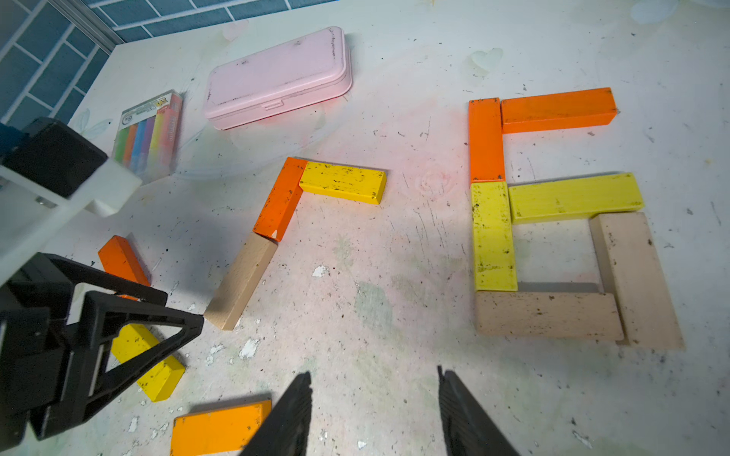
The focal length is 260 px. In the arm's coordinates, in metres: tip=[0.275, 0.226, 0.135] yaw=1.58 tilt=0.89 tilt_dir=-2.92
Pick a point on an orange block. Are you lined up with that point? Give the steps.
Orange block: pixel (280, 198)
Where the gripper would land if lowered vertically: (409, 367)
Offset right in the image ~ -0.128 m
Offset up in the image ~ 0.152 m
Image right, in the arm's axes = (cos(yaw), sin(yaw)) = (cos(1.58), sin(1.58)) = (-0.009, 1.000)
Image up, in the arm's axes = (-sin(yaw), cos(yaw)) = (-1.000, -0.009)
Move = offset right * image right + offset up * image up = -0.128 * (-0.009, 1.000) + 0.152 * (-1.000, -0.009) = (-0.151, -0.129) m
New position = tip + move = (0.275, 0.226) + (-0.151, -0.129) = (0.124, 0.097) m
Length of the move = sqrt((-0.151)**2 + (-0.129)**2) = 0.199 m
Lined up (within 0.02 m)? 0.199 >= 0.02, so no
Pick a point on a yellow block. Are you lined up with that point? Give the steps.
Yellow block: pixel (344, 182)
Where the gripper would land if lowered vertically: (409, 367)
Offset right in the image ~ -0.056 m
Offset up in the image ~ 0.161 m
Image right, in the arm's axes = (cos(yaw), sin(yaw)) = (cos(1.58), sin(1.58)) = (-0.009, 1.000)
Image up, in the arm's axes = (-sin(yaw), cos(yaw)) = (-1.000, -0.009)
Move = offset right * image right + offset up * image up = -0.056 * (-0.009, 1.000) + 0.161 * (-1.000, -0.009) = (-0.160, -0.057) m
New position = tip + move = (0.275, 0.226) + (-0.160, -0.057) = (0.115, 0.169) m
Length of the move = sqrt((-0.160)**2 + (-0.057)**2) = 0.170 m
Lined up (within 0.02 m)? 0.170 >= 0.02, so no
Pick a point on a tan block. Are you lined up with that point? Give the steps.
Tan block: pixel (240, 282)
Where the gripper would land if lowered vertically: (409, 367)
Offset right in the image ~ -0.160 m
Offset up in the image ~ 0.068 m
Image right, in the arm's axes = (cos(yaw), sin(yaw)) = (cos(1.58), sin(1.58)) = (-0.009, 1.000)
Image up, in the arm's axes = (-sin(yaw), cos(yaw)) = (-1.000, -0.009)
Move = offset right * image right + offset up * image up = -0.160 * (-0.009, 1.000) + 0.068 * (-1.000, -0.009) = (-0.067, -0.161) m
New position = tip + move = (0.275, 0.226) + (-0.067, -0.161) = (0.208, 0.065) m
Length of the move = sqrt((-0.067)**2 + (-0.161)**2) = 0.174 m
Lined up (within 0.02 m)? 0.174 >= 0.02, so no
